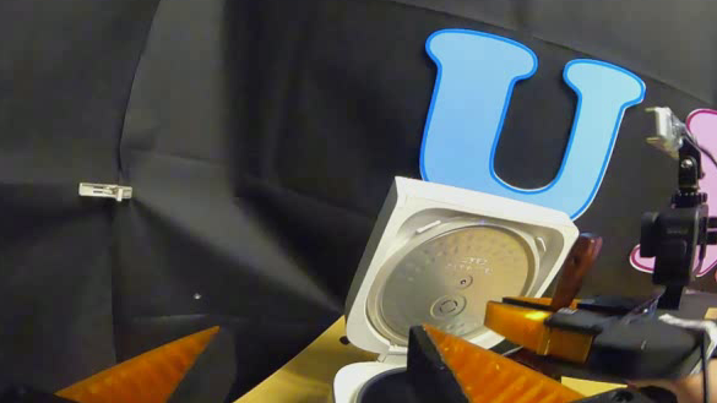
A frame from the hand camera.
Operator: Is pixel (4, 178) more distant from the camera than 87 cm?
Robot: Nope.
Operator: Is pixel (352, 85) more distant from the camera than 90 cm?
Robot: Nope.
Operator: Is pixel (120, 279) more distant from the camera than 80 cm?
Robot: Nope.
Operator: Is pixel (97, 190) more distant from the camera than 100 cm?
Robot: Nope.
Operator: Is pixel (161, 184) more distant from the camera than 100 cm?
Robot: Nope.
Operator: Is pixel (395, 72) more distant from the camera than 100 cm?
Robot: Nope.
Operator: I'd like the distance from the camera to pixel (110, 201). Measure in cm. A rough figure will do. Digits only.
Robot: 56
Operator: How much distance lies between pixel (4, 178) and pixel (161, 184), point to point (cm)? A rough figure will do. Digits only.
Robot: 30
